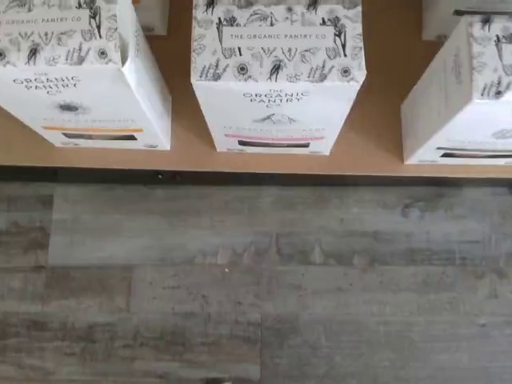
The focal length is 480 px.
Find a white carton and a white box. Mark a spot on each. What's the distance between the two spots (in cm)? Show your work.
White carton: pixel (458, 110), depth ≈ 35.5 cm
White box: pixel (280, 71), depth ≈ 33.4 cm
Offset in the image plane ≈ 13.2 cm
Depth offset = 35.5 - 33.4 = 2.1 cm
Distance = √(offset in the image plane² + depth offset²) = √(13.2² + 2.1²) = 13.4 cm
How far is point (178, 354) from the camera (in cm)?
53.7
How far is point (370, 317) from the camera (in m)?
0.544
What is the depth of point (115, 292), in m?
0.551
